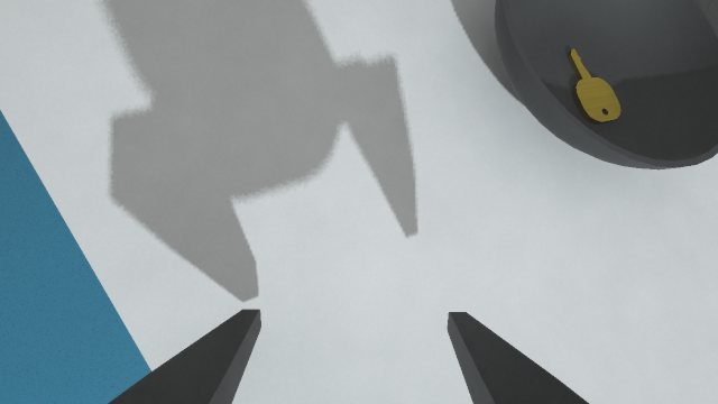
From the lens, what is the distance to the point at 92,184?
0.127 meters

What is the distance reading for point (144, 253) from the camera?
0.410 feet

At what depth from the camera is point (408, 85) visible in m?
0.174

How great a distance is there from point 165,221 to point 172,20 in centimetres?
8.8

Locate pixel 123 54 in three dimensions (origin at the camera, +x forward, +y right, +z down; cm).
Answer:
(14.3, -9.3, -5.9)

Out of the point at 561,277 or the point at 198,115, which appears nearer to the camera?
the point at 198,115

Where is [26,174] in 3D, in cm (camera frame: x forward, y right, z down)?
(95.4, -88.1, -7.3)

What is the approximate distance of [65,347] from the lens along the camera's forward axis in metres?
0.871

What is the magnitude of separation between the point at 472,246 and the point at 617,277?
7.7 cm

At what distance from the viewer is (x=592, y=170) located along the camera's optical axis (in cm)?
18.8

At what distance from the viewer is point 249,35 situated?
16.0 centimetres

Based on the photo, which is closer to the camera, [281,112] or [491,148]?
[281,112]

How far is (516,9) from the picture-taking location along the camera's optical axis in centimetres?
19.3

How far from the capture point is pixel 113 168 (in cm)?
13.0

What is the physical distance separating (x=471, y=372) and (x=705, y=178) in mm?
212

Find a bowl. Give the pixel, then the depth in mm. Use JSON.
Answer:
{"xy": [635, 62], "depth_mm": 210}

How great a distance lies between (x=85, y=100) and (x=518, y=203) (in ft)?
0.608

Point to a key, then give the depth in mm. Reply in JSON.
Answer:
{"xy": [592, 94], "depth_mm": 194}
